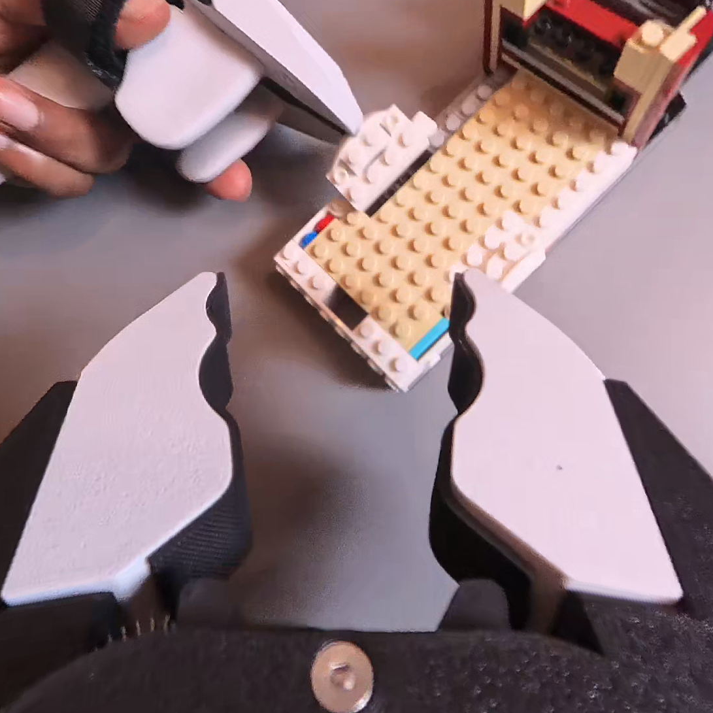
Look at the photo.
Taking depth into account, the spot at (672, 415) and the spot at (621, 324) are 1.2 in apart.
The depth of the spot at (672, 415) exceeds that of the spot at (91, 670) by 4.6 in.
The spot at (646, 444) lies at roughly 3.2 in from the camera.
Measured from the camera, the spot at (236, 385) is 7.9 in away.
